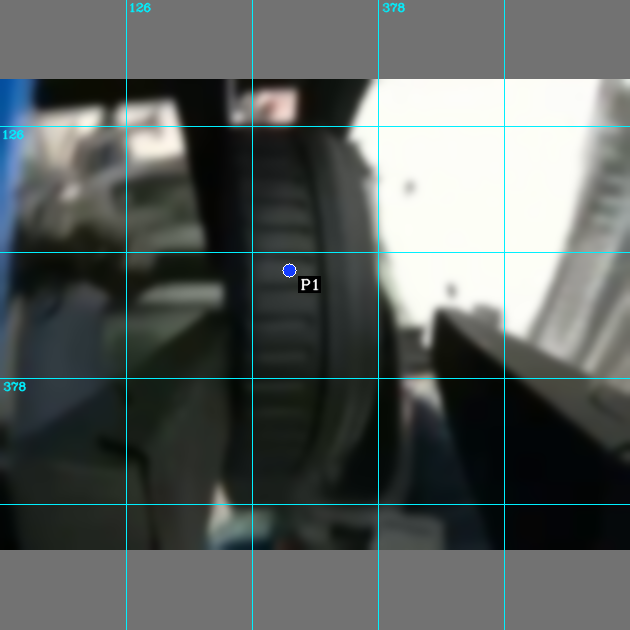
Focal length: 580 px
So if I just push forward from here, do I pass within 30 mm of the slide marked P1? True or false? true
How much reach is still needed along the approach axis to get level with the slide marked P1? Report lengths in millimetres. 9
